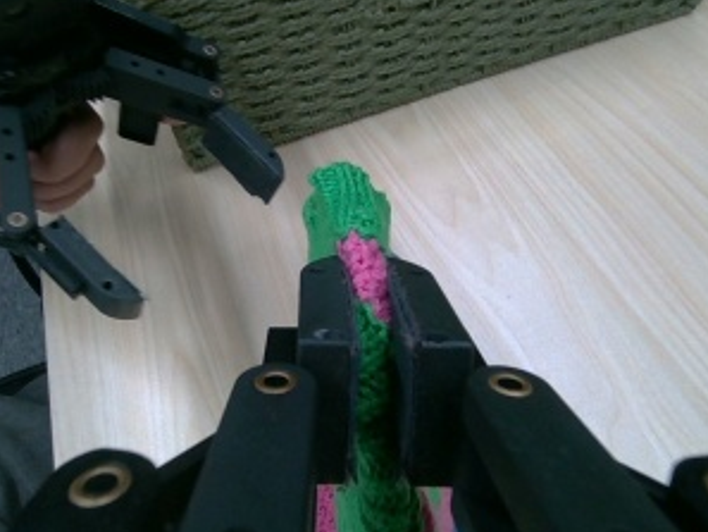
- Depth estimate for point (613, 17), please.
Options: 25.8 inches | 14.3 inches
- 14.3 inches
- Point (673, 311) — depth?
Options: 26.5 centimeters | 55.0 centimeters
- 26.5 centimeters
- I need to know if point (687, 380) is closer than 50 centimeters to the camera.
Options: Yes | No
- Yes
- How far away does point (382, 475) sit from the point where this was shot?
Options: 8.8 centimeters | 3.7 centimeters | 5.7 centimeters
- 8.8 centimeters
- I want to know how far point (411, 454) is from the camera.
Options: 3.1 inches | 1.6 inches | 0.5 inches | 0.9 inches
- 3.1 inches
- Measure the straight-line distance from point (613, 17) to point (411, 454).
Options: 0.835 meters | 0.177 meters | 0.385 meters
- 0.385 meters
